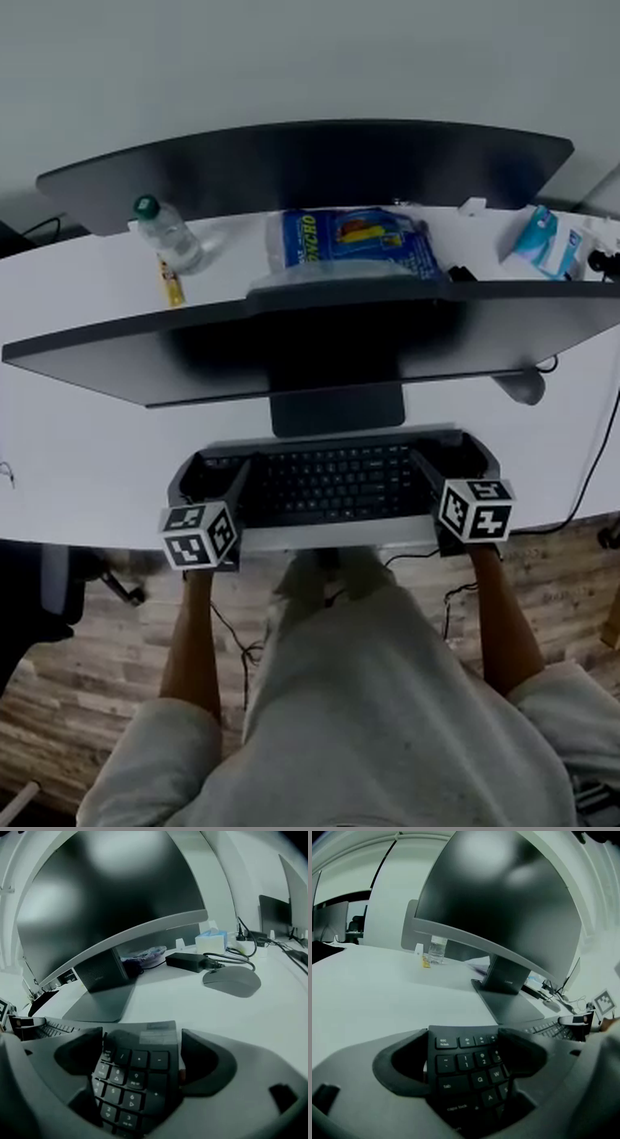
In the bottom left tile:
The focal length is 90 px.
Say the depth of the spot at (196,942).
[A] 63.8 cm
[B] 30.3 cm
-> [B] 30.3 cm
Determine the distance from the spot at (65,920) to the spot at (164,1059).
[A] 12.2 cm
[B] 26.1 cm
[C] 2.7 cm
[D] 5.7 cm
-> [B] 26.1 cm
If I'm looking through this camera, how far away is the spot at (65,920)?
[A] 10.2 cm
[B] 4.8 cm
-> [A] 10.2 cm
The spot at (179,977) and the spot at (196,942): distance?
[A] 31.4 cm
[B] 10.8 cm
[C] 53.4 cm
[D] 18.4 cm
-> [D] 18.4 cm
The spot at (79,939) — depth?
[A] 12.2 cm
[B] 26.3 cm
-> [A] 12.2 cm
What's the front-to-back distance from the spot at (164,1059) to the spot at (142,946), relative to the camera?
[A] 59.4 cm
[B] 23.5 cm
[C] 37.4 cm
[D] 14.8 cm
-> [C] 37.4 cm
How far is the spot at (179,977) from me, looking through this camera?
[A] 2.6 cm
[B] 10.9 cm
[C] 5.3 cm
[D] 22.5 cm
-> [D] 22.5 cm
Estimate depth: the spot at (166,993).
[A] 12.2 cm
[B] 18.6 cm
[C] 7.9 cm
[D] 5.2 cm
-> [B] 18.6 cm
